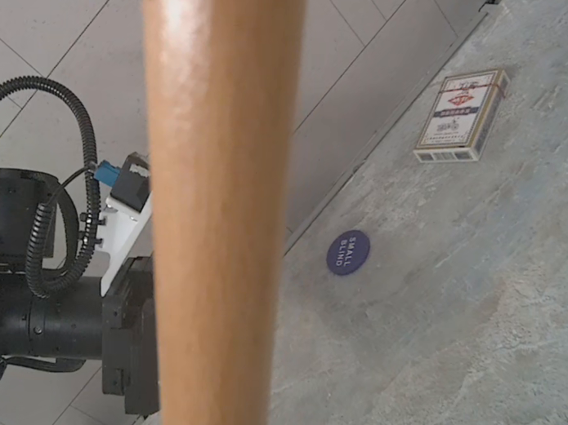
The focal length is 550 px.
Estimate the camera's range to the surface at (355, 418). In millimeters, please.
467 mm
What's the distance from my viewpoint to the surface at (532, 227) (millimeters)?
466 mm
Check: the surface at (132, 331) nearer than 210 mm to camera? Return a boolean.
False
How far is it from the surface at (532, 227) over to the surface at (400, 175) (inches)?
5.9 in
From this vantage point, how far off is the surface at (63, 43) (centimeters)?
53.2 cm
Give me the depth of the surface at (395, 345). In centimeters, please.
48.4 cm
